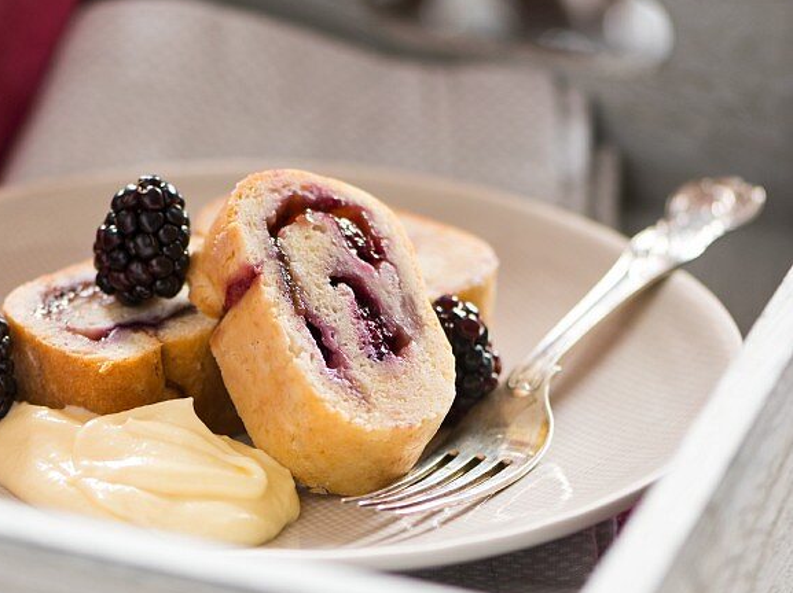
The camera sees the silver fork located at (527, 385) at a depth of 61.0 cm.
Along the camera's viewing axis, the cream dollop located at (143, 470) is 55.2 cm out.
Seen from the camera, the ornate fork handle located at (645, 266) lies at a depth of 65.0 cm.
